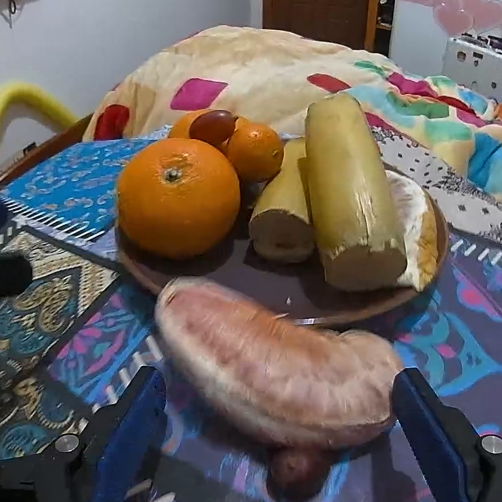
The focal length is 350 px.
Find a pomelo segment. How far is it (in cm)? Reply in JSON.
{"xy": [280, 363], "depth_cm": 11.0}
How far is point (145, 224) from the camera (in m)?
0.15
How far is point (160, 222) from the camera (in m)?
0.15
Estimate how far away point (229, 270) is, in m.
0.18
